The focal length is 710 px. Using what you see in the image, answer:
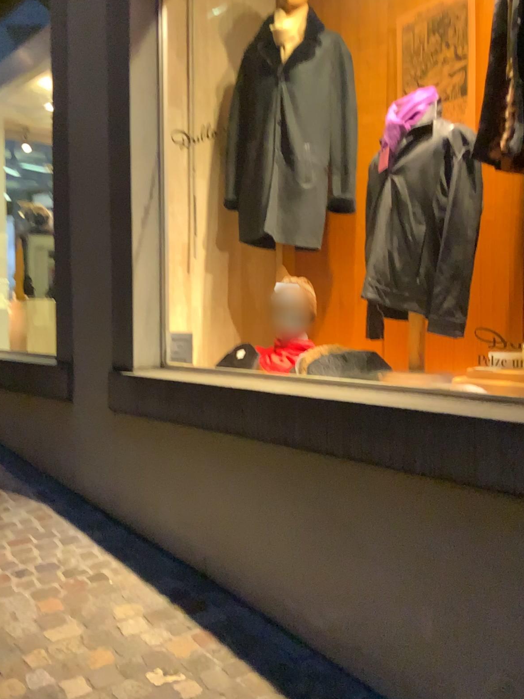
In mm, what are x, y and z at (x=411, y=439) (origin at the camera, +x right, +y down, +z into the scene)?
(405, 244, 1926)

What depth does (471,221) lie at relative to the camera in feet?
7.86

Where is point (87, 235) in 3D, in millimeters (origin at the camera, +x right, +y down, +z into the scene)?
(-822, -537, 3307)

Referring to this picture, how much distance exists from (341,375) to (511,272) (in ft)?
2.62

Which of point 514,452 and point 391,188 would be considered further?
point 391,188

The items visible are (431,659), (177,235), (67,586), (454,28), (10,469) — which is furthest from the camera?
(10,469)

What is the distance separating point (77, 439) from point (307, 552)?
5.29 ft

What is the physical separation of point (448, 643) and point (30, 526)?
1.97 m

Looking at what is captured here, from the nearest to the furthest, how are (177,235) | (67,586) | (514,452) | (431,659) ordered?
(514,452)
(431,659)
(67,586)
(177,235)

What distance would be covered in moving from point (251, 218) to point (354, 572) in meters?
1.60

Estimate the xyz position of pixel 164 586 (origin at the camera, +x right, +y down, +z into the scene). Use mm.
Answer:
(-366, 884, 2629)

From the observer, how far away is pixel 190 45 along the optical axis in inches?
128

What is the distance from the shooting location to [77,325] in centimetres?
339

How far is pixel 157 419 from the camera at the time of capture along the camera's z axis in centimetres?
287

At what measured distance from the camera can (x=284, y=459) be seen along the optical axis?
233 cm

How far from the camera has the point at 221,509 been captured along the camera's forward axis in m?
2.64

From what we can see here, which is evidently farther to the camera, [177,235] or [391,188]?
[177,235]

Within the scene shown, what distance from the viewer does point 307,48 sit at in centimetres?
308

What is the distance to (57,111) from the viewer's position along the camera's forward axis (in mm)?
3330

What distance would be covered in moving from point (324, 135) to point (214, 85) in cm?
68

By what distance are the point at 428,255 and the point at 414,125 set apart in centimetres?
51

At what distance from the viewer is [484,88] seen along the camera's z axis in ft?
8.14
